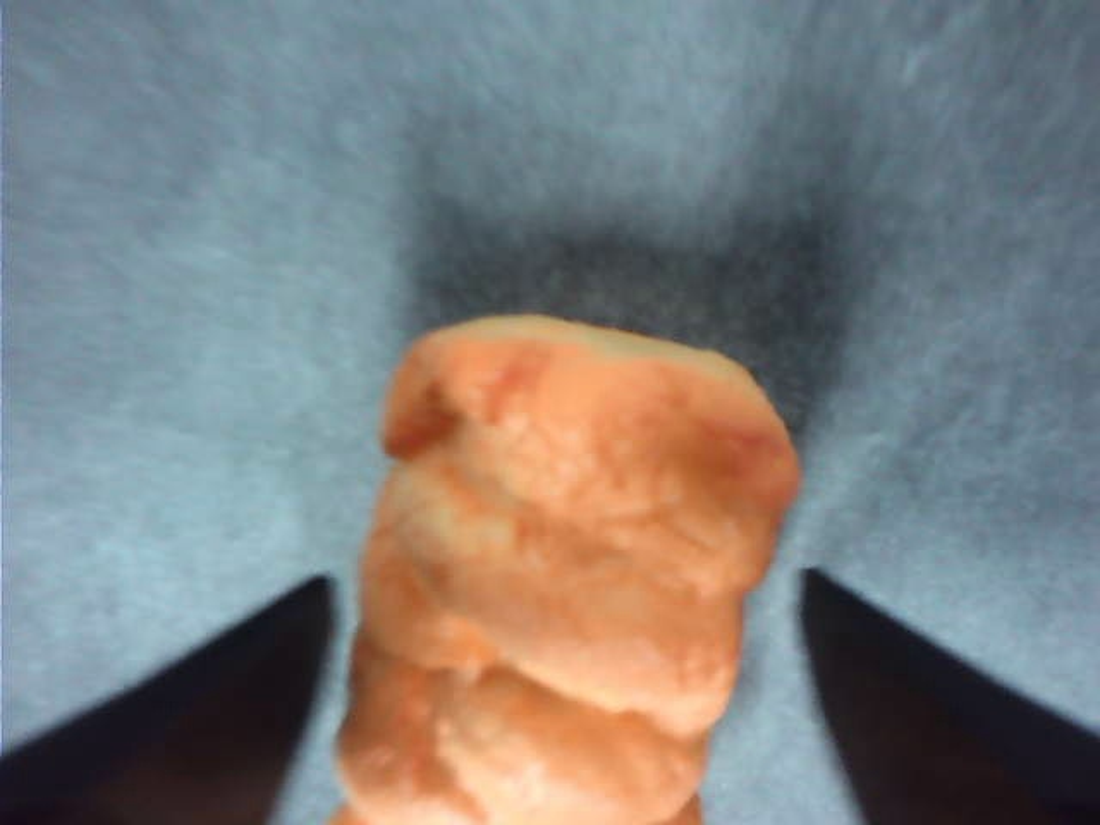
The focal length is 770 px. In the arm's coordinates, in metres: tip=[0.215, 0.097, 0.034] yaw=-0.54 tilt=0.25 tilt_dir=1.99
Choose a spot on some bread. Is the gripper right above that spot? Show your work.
Bread: pixel (568, 586)
Where the gripper would land: (570, 596)
Error right in the image: about 0.006 m
Error up in the image: about 0.019 m
Image right, in the arm's axes = (cos(yaw), sin(yaw)) = (cos(-0.54), sin(-0.54)) = (0.858, -0.514)
Image up, in the arm's axes = (-sin(yaw), cos(yaw)) = (0.514, 0.858)
Move = error right * image right + error up * image up = 0.006 * (0.858, -0.514) + 0.019 * (0.514, 0.858) = (0.015, 0.013) m
New position = tip + move = (0.215, 0.097) + (0.015, 0.013) = (0.230, 0.110) m
Length of the move = sqrt(0.015^2 + 0.013^2) = 0.01985 m
Lined up (within 0.02 m)? 0.01985 < 0.02, so yes
